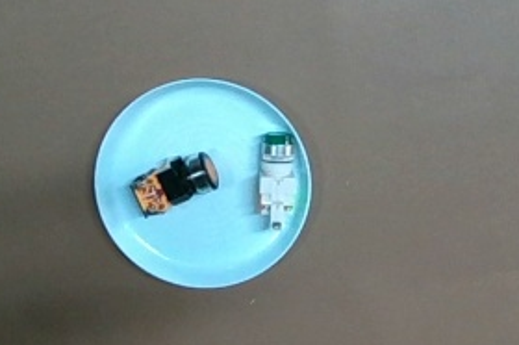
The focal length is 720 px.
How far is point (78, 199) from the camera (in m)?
0.631
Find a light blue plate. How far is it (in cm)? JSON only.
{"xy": [212, 242], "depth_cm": 64.1}
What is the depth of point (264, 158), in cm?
60.5
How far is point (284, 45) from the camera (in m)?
0.608
